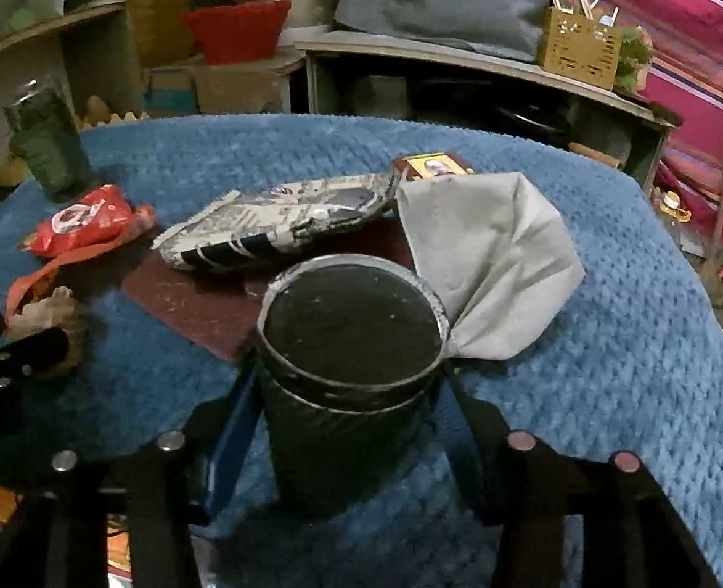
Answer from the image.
camera to the grey cloth at x=490, y=257 distance pls
Roughly is fine. Reply in plain English. -> The camera sees the grey cloth at x=490, y=257 at a depth of 142 millimetres.
What's the camera's distance to the spot at x=530, y=366? Roughly is fine. Reply in plain English. -> Along the camera's viewing axis, the spot at x=530, y=366 is 179 millimetres out.
Of the two, the spot at x=131, y=467 and the black cup at x=343, y=356, which is closest to the camera? Reply in plain English. -> Comparing the spot at x=131, y=467 with the black cup at x=343, y=356, the nearer to the camera is the spot at x=131, y=467.
What is the true 3D distance from the grey cloth at x=490, y=257 to the black cup at x=343, y=356? Roughly is fine. Reply in plain English. -> In the real scene, the grey cloth at x=490, y=257 and the black cup at x=343, y=356 are separated by 76 millimetres, point to point.
Given the spot at x=158, y=272 and the spot at x=524, y=322, return the one closer to the camera. Reply in plain English. -> Depth-wise, of the spot at x=158, y=272 and the spot at x=524, y=322, the nearer is the spot at x=524, y=322.
what's the gap in depth from the spot at x=224, y=159 to the spot at x=483, y=84
Roughly is fine. Reply in plain English. -> The difference in camera distance, the spot at x=483, y=84 minus the spot at x=224, y=159, is 389 millimetres.
Depth reading at the spot at x=434, y=361? Roughly is fine. Reply in plain English. -> Along the camera's viewing axis, the spot at x=434, y=361 is 101 millimetres out.
Give the 3D distance separating the spot at x=524, y=322 and the spot at x=158, y=272. Roughly is fine. Reply in plain English. -> The 3D distance between the spot at x=524, y=322 and the spot at x=158, y=272 comes to 184 millimetres.
